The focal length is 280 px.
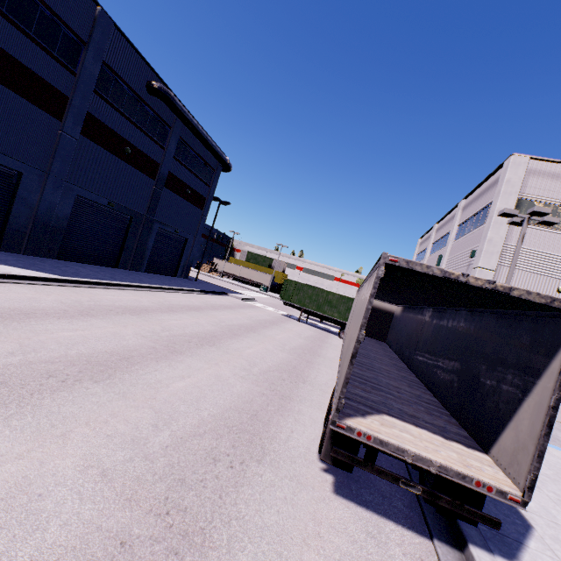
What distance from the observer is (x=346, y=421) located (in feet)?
14.6

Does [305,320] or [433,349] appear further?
[305,320]

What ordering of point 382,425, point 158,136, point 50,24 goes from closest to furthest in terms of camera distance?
point 382,425 → point 50,24 → point 158,136

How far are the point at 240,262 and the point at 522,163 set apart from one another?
59521 mm

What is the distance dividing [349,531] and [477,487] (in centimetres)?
190

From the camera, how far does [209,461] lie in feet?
15.0

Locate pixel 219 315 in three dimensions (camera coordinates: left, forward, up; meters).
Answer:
(3.83, 17.64, -2.18)

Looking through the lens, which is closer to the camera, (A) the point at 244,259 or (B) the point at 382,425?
(B) the point at 382,425

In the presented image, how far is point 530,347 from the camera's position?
458 centimetres

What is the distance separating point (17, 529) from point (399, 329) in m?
15.5

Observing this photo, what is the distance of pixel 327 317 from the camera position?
82.8ft

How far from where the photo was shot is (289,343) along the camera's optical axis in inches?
619

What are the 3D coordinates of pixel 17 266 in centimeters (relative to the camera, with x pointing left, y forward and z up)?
(1208, 1291, 67)

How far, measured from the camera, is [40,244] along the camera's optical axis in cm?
1673

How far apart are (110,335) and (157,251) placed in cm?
2012

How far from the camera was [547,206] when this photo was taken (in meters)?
17.4

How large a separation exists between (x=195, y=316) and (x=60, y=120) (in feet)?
44.7

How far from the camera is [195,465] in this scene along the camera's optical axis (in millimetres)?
4406

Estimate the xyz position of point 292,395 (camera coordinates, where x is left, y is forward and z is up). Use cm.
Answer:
(-35, 835, -343)

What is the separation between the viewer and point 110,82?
1814cm

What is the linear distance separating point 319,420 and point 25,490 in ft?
19.0

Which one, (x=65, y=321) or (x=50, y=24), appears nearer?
(x=65, y=321)

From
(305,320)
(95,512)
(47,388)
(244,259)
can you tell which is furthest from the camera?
(244,259)
